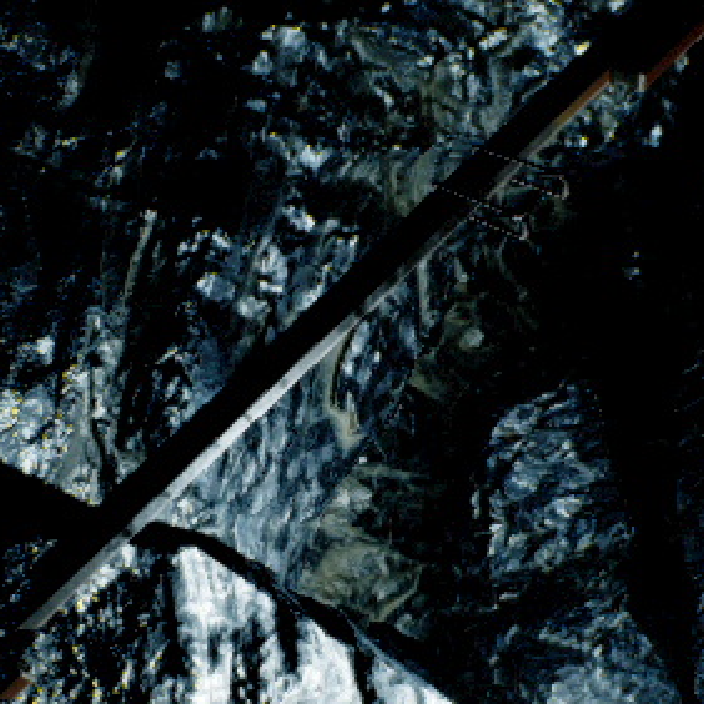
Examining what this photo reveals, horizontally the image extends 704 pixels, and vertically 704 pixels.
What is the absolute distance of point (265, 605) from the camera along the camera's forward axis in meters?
4.84

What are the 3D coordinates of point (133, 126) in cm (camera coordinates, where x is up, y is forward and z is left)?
(137, 509, 138)

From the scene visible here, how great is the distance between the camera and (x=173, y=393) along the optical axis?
5262mm

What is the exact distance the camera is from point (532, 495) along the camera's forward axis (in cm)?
1023

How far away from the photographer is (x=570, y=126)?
7.21 meters

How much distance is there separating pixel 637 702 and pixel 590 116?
20.3 ft

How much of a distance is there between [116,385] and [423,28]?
3.38m

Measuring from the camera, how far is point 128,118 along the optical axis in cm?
506

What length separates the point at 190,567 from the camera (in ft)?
14.2

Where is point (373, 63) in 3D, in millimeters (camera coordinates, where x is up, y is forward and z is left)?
(2073, 6287, -120)

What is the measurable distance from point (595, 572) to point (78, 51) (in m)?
7.94

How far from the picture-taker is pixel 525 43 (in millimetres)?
6523

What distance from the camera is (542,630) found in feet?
31.0

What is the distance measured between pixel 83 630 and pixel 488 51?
5.13m

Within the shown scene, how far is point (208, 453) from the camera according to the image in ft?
12.3

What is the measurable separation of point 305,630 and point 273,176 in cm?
317

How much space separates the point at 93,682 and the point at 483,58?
529 centimetres

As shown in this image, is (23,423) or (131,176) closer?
(23,423)

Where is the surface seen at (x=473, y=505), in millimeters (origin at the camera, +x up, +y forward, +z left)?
(-2077, 10521, -1561)
